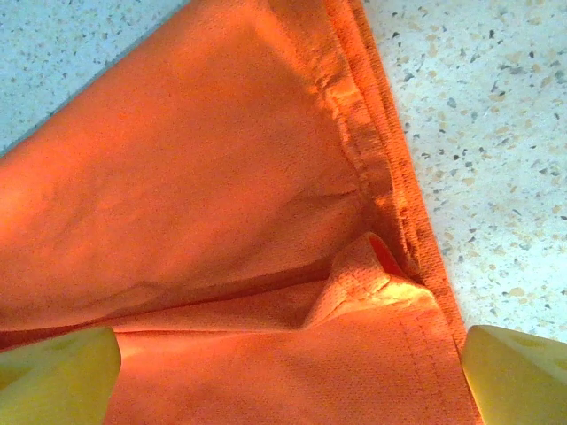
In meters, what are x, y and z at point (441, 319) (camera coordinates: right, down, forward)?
(0.060, 0.039, 0.131)

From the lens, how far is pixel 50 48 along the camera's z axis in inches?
7.89

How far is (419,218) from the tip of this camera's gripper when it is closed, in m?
0.069

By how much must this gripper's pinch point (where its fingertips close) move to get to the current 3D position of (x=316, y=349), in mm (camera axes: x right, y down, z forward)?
(13, 27, 66)

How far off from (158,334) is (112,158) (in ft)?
0.333

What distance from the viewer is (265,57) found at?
5.45 inches

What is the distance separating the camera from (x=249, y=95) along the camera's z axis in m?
0.146

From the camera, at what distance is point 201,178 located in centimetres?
17.0

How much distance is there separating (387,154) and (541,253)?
6.1 cm

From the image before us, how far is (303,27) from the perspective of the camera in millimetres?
128

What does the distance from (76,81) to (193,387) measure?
190 mm

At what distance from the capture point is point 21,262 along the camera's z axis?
25.7 centimetres

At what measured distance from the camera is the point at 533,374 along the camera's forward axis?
68 millimetres

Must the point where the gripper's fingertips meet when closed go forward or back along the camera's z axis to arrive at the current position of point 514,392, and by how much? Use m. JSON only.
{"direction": "back", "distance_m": 0.019}

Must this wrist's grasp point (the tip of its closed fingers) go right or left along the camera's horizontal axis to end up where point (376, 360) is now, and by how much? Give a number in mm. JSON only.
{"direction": "right", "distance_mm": 37}

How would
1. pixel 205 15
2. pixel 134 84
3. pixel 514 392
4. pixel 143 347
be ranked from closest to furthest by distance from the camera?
pixel 514 392 < pixel 205 15 < pixel 134 84 < pixel 143 347

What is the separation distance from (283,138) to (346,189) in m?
0.034

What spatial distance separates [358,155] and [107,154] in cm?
14.1

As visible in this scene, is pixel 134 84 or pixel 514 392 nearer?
pixel 514 392

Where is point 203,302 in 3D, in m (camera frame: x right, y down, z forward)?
(-0.043, 0.045, 0.181)

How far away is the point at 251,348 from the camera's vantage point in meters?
0.177

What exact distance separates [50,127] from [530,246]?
24.8 cm

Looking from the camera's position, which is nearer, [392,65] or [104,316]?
[392,65]

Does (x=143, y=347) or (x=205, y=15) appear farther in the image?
(x=143, y=347)

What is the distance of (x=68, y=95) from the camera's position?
20.2 centimetres

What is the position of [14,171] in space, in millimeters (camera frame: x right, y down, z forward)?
(-177, -29, 224)

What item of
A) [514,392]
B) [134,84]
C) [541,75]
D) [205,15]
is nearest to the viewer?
[514,392]
